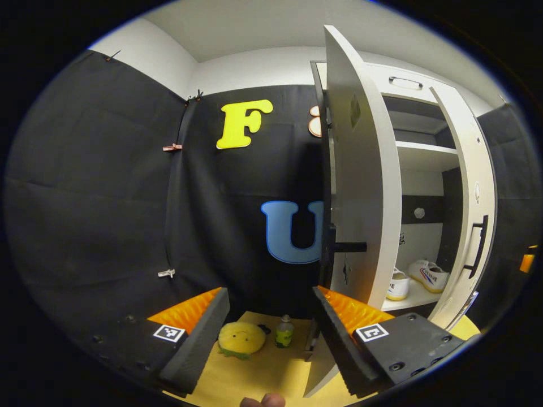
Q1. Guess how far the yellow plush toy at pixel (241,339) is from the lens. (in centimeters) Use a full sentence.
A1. From the lens, the yellow plush toy at pixel (241,339) is about 49.1 cm away.

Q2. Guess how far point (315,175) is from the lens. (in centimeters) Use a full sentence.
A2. From the lens, point (315,175) is about 80.6 cm away.

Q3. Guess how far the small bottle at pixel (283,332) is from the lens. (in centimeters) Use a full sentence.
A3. From the lens, the small bottle at pixel (283,332) is about 52.4 cm away.

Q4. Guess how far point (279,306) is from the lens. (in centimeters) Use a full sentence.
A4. From the lens, point (279,306) is about 81.0 cm away.

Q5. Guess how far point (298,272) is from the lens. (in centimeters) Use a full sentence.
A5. From the lens, point (298,272) is about 80.8 cm away.

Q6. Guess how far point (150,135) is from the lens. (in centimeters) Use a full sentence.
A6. From the lens, point (150,135) is about 67.0 cm away.

